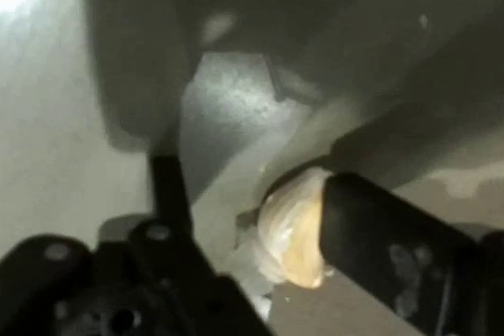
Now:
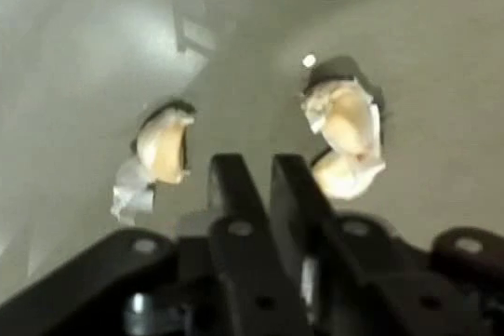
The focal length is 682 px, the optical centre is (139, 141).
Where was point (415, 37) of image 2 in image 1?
out of view
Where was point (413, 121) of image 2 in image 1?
out of view
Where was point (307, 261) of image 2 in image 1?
on the gripper
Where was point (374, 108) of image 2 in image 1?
out of view
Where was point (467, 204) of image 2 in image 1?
out of view
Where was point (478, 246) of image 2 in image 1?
on the gripper
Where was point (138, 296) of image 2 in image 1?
on the gripper
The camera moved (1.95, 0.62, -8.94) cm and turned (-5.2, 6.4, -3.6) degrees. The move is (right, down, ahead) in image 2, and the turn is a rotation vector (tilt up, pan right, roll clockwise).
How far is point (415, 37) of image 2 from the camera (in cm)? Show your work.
Match in image 1: out of view, so can't triangulate
Depth by eye ≈ 24.5 cm
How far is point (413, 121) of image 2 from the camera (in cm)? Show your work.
Match in image 1: out of view, so can't triangulate
Depth by eye ≈ 26.7 cm
